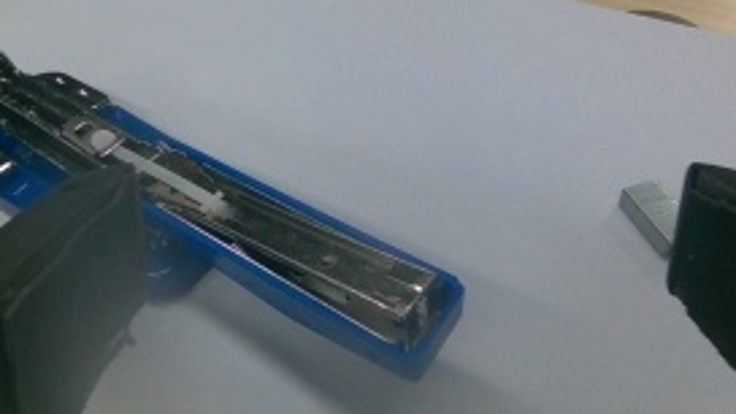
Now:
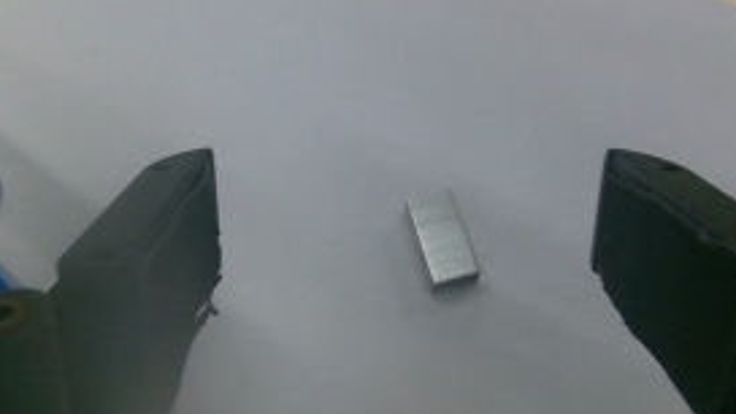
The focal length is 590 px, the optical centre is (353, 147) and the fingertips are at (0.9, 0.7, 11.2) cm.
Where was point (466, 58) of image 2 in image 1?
[632, 99]
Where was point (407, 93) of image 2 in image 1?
[592, 122]
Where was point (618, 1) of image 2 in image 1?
[734, 57]
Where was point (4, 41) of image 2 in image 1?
[232, 105]
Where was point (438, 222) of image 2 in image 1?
[655, 201]
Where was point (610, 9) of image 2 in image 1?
[731, 63]
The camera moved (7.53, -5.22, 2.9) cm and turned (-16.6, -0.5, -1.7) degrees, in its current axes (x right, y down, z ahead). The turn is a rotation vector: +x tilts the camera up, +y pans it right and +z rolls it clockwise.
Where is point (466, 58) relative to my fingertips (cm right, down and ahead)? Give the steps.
In image 1: (632, 99)
Lens distortion: small
With the camera's turn undone = (632, 99) rotated by (16.6, 0.5, 1.7) degrees = (661, -74)
Parallax in x = 661 − 466 = 195 px
Pixels from centre = 661 − 353 = 308 px
Depth = (focal length × move right − pixels from centre × move ahead) / parallax = (590 × 7.53 − 308 × 2.9) / 195 = (4442.7 − 893.2) / 195 = 3549.5 / 195 = 18.2 cm
Right of the camera = (x − centre x) × depth / focal length = (466 − 353) × 18.2 / 590 = 3.5 cm
Down from the camera = (y − centre y) × depth / focal length = (58 − 147) × 18.2 / 590 = -2.7 cm
Offset = (right, down, depth) − fingertips = (3.5, -2.7, 18.2) − (0.9, 0.7, 11.2) = (2.6, -3.4, 7.0) cm
If I closed now, would that point be between the fingertips? no
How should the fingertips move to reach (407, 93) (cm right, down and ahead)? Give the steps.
In image 1: (592, 122)
Lens distortion: small
With the camera's turn undone = (592, 122) rotated by (16.6, 0.5, 1.7) degrees = (615, -49)
Parallax in x = 615 − 407 = 208 px
Pixels from centre = 615 − 353 = 262 px
Depth = (focal length × move right − pixels from centre × move ahead) / parallax = (590 × 7.53 − 262 × 2.9) / 208 = (4442.7 − 759.8) / 208 = 3682.9 / 208 = 17.7 cm
Right of the camera = (x − centre x) × depth / focal length = (407 − 353) × 17.7 / 590 = 1.6 cm
Down from the camera = (y − centre y) × depth / focal length = (93 − 147) × 17.7 / 590 = -1.6 cm
Offset = (right, down, depth) − fingertips = (1.6, -1.6, 17.7) − (0.9, 0.7, 11.2) = (0.7, -2.3, 6.5) cm
If I closed now, would that point be between the fingertips? no
